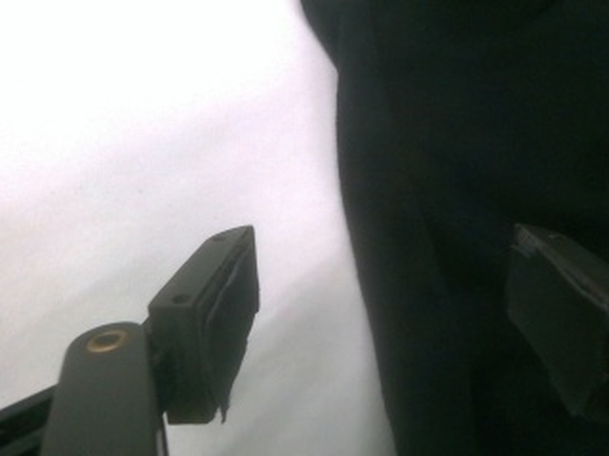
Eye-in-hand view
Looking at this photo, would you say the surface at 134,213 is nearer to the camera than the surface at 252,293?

no

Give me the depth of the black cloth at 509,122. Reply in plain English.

The camera is 17.8 cm from the black cloth at 509,122.

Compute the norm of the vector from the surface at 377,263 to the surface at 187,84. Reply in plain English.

About 11.9 cm.

